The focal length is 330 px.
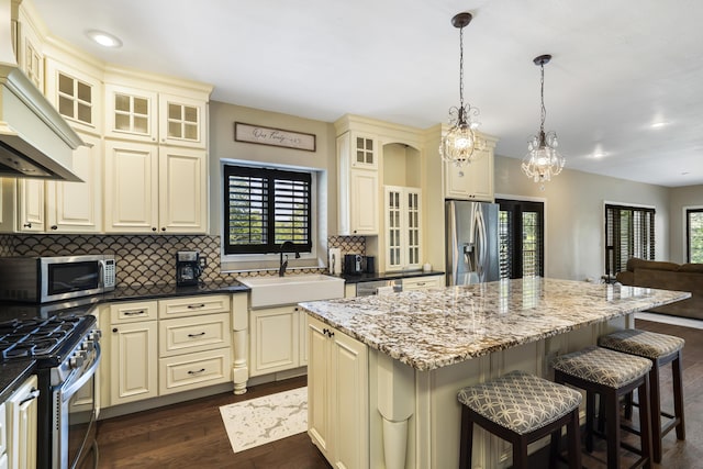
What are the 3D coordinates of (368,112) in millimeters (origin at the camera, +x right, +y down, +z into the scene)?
(188, -1343, 3676)

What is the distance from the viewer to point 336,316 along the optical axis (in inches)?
69.6

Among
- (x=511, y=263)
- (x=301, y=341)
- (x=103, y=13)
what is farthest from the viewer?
(x=511, y=263)

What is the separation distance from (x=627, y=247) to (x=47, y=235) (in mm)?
10557

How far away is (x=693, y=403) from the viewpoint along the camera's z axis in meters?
2.61

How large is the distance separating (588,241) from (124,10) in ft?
27.0

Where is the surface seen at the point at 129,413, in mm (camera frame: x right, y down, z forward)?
(-1718, 1383, 2576)

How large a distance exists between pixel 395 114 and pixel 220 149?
6.34 ft

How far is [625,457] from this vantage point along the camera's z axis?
2037mm

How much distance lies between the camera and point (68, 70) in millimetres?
2410

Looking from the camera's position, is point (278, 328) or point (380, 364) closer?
point (380, 364)

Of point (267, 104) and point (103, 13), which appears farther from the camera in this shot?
point (267, 104)

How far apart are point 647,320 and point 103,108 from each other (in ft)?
24.4

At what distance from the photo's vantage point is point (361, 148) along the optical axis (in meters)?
3.88

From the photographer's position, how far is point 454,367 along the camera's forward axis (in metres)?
1.54

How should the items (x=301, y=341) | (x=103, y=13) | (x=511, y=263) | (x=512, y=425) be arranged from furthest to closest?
(x=511, y=263), (x=301, y=341), (x=103, y=13), (x=512, y=425)

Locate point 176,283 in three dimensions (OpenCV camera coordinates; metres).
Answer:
(-1.58, 0.45, 3.00)

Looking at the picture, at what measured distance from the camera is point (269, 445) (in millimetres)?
2162

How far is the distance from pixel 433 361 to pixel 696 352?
4518 mm

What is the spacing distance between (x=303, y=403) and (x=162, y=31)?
2.91 m

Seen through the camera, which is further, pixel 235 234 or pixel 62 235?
pixel 235 234

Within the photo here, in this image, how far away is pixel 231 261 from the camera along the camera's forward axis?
3527 mm

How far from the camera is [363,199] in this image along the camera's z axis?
3887mm
